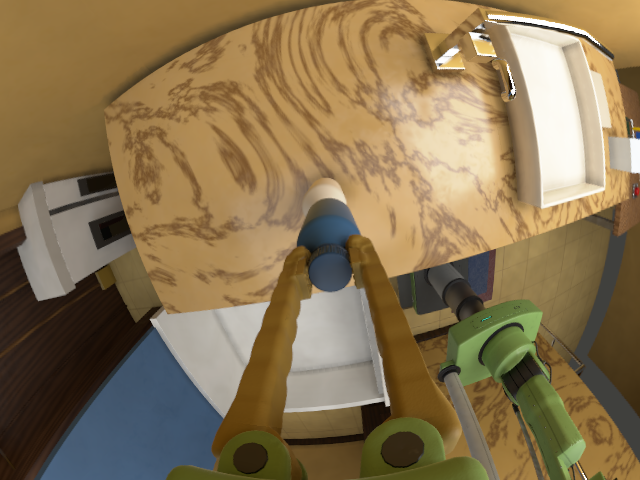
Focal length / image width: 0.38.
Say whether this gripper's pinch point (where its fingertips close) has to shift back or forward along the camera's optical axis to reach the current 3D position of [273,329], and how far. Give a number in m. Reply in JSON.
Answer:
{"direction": "back", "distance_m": 0.078}

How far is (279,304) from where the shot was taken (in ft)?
0.372

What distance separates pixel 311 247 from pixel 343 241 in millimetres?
23

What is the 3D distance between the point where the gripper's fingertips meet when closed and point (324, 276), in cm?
2.6

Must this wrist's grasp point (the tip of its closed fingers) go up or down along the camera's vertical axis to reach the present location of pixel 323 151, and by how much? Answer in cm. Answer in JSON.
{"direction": "up", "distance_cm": 20.3}

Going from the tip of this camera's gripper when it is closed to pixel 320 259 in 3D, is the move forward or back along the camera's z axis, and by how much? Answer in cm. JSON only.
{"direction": "back", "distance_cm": 2.8}

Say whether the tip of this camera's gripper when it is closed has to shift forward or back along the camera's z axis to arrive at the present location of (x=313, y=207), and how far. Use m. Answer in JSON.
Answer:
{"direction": "forward", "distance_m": 0.070}

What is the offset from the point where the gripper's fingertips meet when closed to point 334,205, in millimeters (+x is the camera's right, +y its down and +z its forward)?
(6, -45, 51)

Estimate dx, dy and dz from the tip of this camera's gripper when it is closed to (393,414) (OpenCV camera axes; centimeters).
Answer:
(1.1, 3.1, -12.5)

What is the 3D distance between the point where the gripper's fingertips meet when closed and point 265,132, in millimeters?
417

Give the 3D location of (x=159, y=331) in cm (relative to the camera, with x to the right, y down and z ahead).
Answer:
(-79.1, 45.1, 94.5)

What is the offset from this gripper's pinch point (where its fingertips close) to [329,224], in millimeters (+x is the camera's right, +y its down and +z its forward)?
(0, -24, 4)

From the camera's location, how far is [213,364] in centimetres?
125.0

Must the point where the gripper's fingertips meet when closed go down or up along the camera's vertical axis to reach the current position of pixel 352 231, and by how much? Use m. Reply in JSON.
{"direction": "up", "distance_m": 0.019}

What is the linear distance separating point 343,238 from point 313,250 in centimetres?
2.3

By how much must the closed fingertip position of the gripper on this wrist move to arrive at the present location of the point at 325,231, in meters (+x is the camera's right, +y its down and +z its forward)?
(-0.003, -0.019, 0.001)

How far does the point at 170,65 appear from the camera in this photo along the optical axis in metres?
0.422

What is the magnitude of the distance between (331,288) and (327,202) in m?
0.111

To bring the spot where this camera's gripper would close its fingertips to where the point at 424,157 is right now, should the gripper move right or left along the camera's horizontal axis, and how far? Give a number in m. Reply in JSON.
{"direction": "right", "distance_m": 0.227}

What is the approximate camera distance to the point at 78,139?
53.9cm
